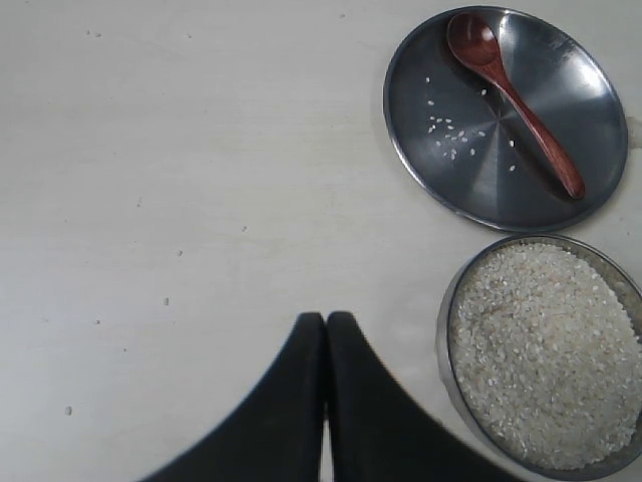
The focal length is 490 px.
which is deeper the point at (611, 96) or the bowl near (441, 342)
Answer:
The point at (611, 96).
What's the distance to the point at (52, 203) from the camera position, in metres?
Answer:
0.335 metres.
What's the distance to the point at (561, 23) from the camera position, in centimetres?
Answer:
46.4 centimetres.
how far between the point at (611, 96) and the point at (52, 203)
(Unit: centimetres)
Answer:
44.5 centimetres.
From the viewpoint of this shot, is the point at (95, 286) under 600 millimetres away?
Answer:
Yes.
